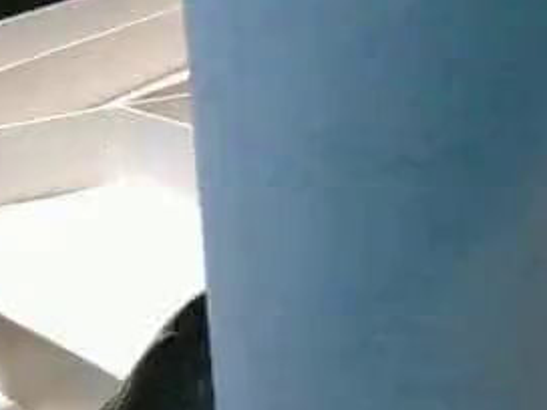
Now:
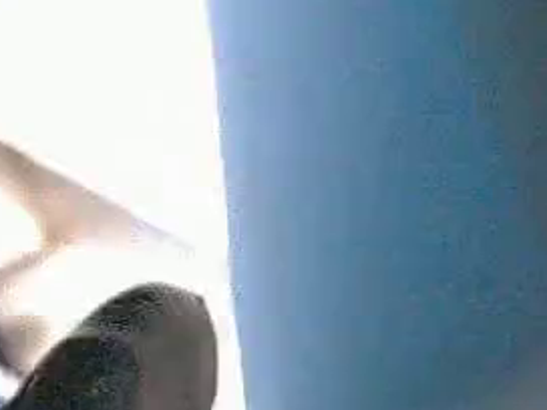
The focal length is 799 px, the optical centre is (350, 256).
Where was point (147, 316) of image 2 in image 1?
on the gripper
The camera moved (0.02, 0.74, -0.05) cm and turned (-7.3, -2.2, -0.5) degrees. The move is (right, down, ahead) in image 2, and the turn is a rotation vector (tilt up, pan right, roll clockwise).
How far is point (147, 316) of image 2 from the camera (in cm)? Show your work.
In image 1: it moves with the camera, so can't triangulate
Estimated depth ≈ 8.6 cm
